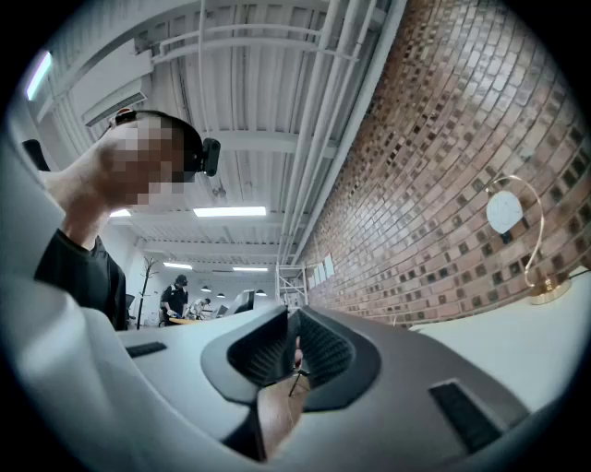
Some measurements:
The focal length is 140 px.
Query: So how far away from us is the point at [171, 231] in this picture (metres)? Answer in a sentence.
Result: From the viewpoint of this photo, the point at [171, 231] is 3.46 m away.
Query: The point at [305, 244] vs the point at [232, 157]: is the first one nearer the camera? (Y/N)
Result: N
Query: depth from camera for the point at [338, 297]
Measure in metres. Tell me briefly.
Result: The depth of the point at [338, 297] is 1.55 m.
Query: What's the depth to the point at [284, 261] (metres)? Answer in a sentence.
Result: The camera's distance to the point at [284, 261] comes out to 4.53 m.
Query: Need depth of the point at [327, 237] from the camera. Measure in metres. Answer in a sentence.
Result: The distance between the lens and the point at [327, 237] is 1.97 m.
